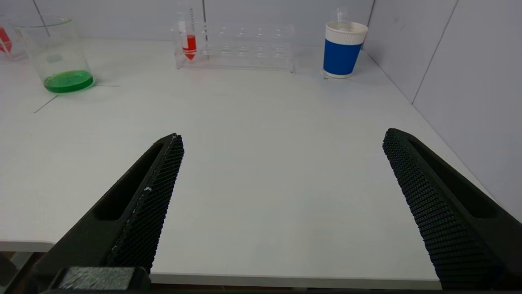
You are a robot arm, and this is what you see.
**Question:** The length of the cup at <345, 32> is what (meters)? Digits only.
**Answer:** 0.109

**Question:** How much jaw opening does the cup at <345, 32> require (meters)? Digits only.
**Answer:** 0.064

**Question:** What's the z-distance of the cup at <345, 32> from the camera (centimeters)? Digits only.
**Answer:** 46.3

